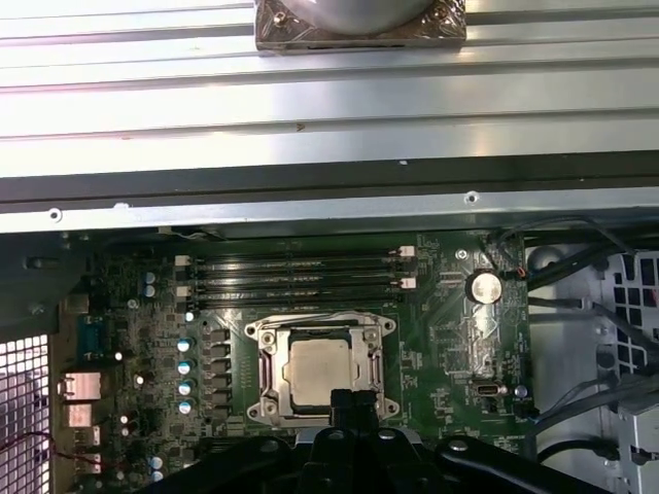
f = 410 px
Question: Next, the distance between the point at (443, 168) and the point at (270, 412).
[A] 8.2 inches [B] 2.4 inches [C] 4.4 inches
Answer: [A] 8.2 inches

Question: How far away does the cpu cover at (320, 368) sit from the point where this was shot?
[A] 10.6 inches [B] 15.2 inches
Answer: [A] 10.6 inches

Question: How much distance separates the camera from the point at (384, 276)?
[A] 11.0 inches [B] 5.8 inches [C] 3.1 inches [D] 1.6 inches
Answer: [A] 11.0 inches

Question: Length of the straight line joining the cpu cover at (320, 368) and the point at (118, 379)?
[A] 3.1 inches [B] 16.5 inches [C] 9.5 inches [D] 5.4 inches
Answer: [D] 5.4 inches

